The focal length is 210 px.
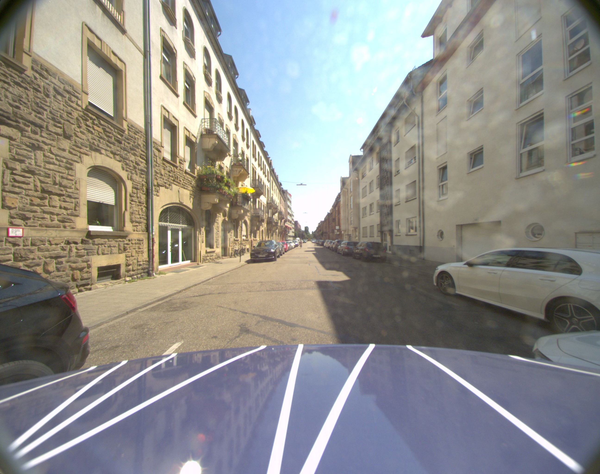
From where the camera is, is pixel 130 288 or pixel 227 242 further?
pixel 227 242

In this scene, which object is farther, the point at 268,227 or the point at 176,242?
the point at 268,227

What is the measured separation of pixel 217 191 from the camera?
13514mm

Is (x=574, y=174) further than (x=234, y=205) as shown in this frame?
No

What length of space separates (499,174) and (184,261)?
1667 cm

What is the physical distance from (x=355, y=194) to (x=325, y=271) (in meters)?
25.4

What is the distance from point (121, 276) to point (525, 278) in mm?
10922

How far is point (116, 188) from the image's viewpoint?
7.35 m

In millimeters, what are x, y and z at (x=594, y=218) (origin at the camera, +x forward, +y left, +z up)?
(6217, -8657, 620)

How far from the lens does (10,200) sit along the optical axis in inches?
181

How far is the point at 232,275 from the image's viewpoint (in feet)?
34.5

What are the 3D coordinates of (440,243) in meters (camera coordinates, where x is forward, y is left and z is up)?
(13.38, -8.82, -0.29)

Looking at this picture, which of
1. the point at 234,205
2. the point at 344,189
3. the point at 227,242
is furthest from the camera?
the point at 344,189

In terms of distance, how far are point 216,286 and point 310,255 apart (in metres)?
14.0

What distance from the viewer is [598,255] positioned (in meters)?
6.05

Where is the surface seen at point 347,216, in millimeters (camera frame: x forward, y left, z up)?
(44866, -9763, 4886)

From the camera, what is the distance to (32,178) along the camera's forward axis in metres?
4.94

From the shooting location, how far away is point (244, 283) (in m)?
8.34

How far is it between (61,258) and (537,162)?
1623 cm

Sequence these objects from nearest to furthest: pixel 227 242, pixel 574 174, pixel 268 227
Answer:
1. pixel 574 174
2. pixel 227 242
3. pixel 268 227

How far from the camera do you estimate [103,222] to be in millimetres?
8387

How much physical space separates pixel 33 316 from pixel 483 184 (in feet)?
46.3

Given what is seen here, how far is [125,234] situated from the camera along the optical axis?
24.7ft
